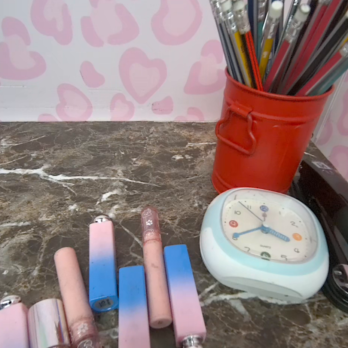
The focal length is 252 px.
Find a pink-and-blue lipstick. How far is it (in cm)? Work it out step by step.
Pixel: (133, 322)
Edges: (118, 333), (149, 332)
Span in the image = √((149 − 118)² + (333 − 332)²) = 31 px
True span ≈ 1.9 cm
Distance from the camera = focal length × true span / span in the image = 252 × 1.9 / 31 = 15.4 cm
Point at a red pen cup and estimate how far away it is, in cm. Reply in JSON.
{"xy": [263, 143], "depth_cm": 22.5}
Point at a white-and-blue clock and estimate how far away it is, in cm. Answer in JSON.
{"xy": [264, 244], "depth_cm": 19.8}
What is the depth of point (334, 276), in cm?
20.8
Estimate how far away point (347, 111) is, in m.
0.40
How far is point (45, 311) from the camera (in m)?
0.17
